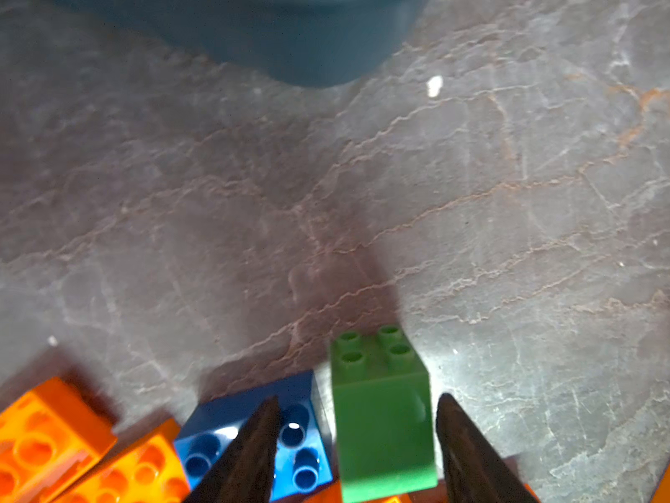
What is the depth value of pixel (658,229)?
a: 19 centimetres
b: 12 centimetres
b
please estimate depth for pixel (475,119)
a: 23 centimetres
b: 11 centimetres
c: 5 centimetres
b
Where along the depth axis is pixel (647,231), counting from the camera?
a: 21 centimetres
b: 6 centimetres
c: 3 centimetres
d: 12 centimetres
d
Estimate how far pixel (475,119) lies from pixel (647,231) in the physical scene.
a: 6 centimetres
b: 9 centimetres
b
What depth does the camera see pixel (357,174) at?
a: 18 centimetres
b: 11 centimetres
c: 50 centimetres
d: 30 centimetres
b
Out of pixel (401,475) and pixel (273,261), which one is the farther away?
a: pixel (401,475)
b: pixel (273,261)
b
Depth of pixel (465,184) from the viewer?
a: 7 centimetres
b: 11 centimetres
c: 31 centimetres
d: 19 centimetres
b
